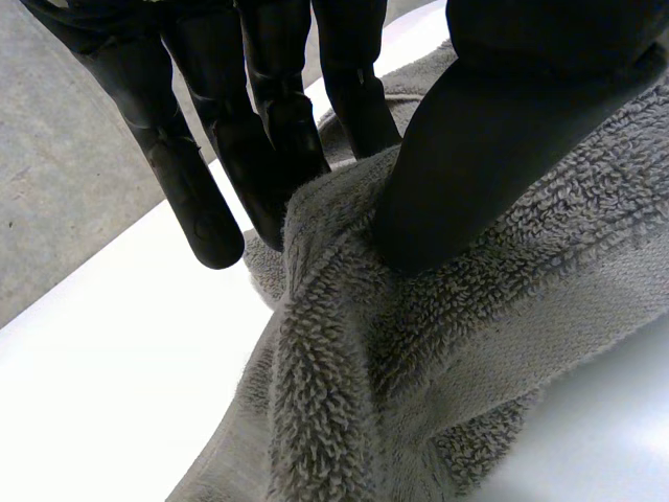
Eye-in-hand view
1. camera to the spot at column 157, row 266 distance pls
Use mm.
about 448 mm
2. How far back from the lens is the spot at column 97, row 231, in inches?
about 24.5 in
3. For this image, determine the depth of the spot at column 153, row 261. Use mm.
about 462 mm
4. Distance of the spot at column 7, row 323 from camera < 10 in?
no
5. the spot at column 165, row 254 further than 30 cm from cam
yes
